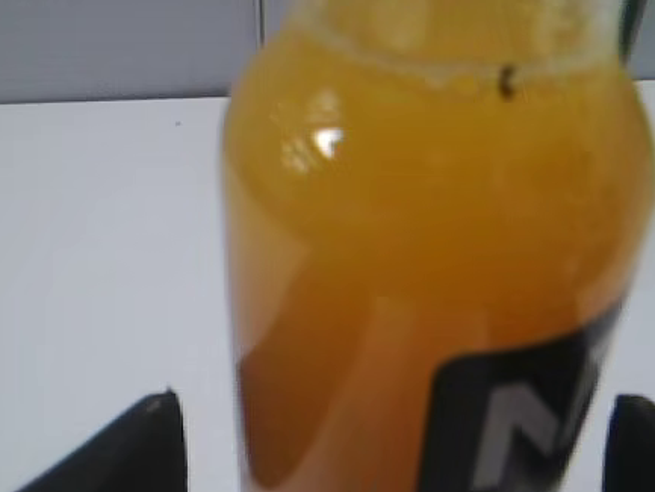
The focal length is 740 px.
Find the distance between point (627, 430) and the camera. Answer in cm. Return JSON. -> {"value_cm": 10.7}
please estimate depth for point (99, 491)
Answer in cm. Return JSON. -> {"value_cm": 9.0}
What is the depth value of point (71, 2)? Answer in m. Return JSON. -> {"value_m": 0.353}
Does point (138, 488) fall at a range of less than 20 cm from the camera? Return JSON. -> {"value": true}
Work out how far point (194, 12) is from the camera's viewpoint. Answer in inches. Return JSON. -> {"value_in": 14.1}
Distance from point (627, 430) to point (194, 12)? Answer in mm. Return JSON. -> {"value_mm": 307}
